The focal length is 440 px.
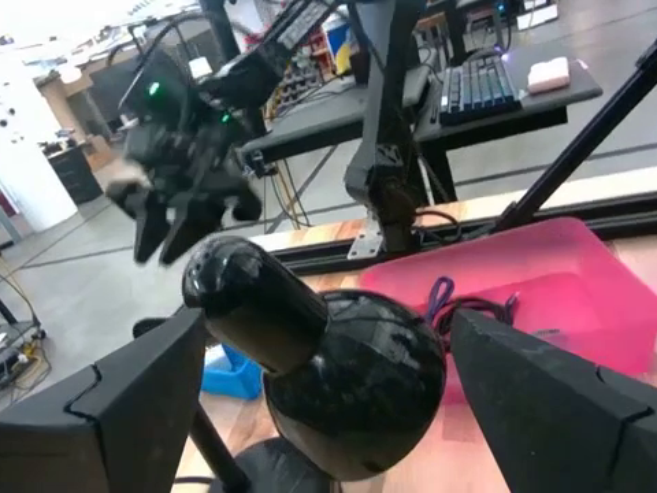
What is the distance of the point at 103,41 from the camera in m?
4.262

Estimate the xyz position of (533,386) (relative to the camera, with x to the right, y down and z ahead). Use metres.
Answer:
(0.035, 0.024, 0.078)

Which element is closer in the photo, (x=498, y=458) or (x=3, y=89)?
(x=498, y=458)

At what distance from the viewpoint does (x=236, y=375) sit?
49.9cm

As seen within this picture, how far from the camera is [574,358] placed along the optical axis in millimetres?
81

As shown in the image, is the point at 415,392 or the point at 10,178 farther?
the point at 10,178

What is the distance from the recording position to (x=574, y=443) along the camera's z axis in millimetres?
70

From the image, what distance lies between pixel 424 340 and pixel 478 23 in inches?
170.17

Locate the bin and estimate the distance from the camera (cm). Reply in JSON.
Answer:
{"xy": [533, 274], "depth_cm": 55.9}

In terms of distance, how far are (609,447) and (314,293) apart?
8.59 inches

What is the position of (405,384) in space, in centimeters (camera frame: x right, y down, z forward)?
(4.6, 8.3, 27.0)

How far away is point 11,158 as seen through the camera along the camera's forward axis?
374.7 cm

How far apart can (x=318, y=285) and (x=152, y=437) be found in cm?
64.6

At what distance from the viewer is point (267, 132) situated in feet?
3.794

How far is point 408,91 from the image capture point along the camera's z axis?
1.075 m

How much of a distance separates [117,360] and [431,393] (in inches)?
9.38

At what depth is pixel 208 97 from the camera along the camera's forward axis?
1.577ft

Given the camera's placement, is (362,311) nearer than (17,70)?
Yes
